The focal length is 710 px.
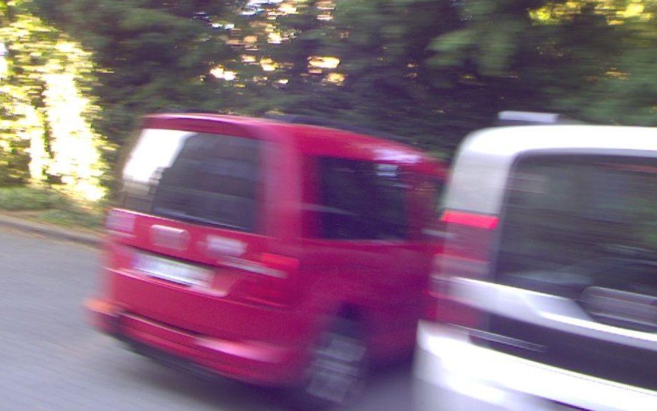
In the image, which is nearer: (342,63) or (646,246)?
(646,246)

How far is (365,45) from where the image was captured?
8874 mm

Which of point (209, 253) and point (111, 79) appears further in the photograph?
point (111, 79)

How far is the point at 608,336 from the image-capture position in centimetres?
284

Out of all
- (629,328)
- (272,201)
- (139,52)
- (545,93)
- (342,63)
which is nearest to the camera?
(629,328)

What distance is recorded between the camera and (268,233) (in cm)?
414

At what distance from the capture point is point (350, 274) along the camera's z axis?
15.1 ft

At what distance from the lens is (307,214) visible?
169 inches

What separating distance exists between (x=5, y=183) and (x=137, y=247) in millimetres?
13140

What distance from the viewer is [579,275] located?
3.24 m

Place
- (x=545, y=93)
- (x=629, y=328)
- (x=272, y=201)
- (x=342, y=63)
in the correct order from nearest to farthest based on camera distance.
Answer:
(x=629, y=328) < (x=272, y=201) < (x=545, y=93) < (x=342, y=63)

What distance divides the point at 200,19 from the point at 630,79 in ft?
23.6

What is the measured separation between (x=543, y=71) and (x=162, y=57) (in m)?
6.23

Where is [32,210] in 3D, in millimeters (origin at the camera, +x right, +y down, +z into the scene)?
(-5632, 101, 13622)

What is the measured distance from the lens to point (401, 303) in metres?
5.20

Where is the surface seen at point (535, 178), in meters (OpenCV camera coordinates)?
(1.09, -0.14, 3.73)

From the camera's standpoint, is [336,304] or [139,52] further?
[139,52]

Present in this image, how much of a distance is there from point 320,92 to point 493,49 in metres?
3.21

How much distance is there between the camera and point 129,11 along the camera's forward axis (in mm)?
10965

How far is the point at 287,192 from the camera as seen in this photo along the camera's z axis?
13.8 feet

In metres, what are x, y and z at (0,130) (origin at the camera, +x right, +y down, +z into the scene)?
(-7.05, -1.54, 15.41)

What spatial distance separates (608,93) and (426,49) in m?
2.29

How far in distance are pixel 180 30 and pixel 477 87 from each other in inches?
178
